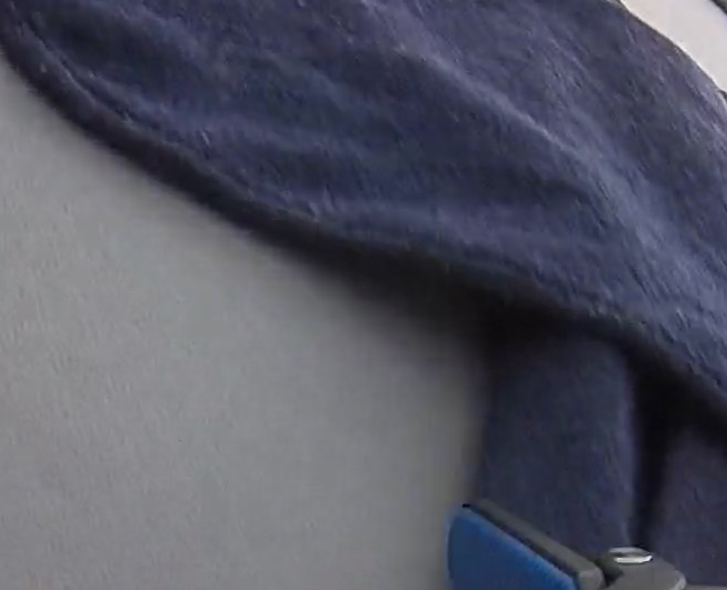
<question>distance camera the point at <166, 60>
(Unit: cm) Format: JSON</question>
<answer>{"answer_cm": 21.8}</answer>
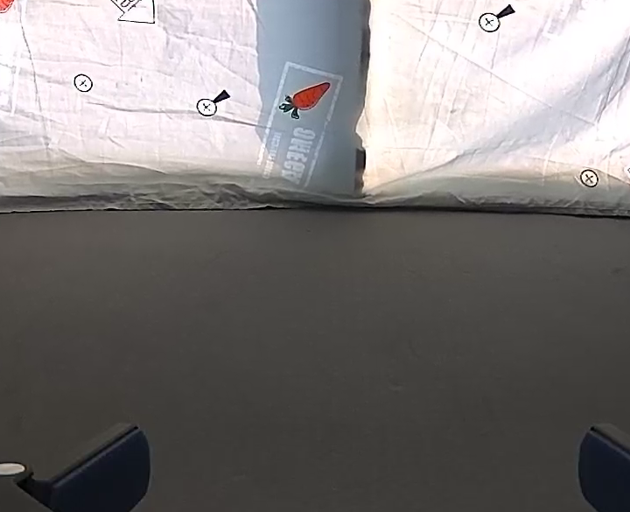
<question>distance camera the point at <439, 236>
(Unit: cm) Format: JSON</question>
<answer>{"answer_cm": 85.4}</answer>
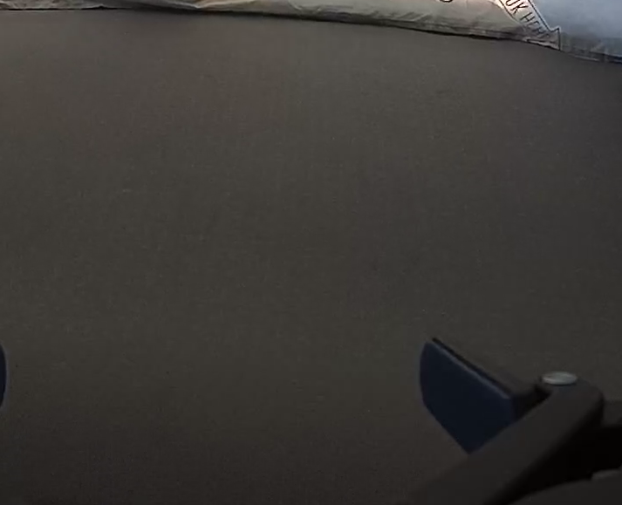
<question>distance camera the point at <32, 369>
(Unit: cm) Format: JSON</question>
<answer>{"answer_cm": 38.6}</answer>
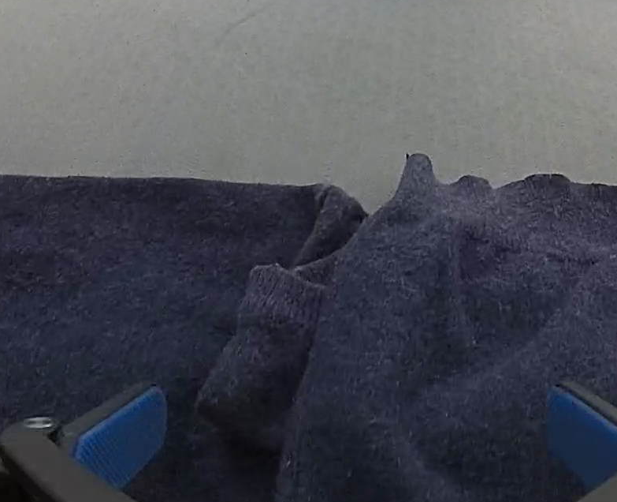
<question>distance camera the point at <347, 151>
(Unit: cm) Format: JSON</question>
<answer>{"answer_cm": 30.9}</answer>
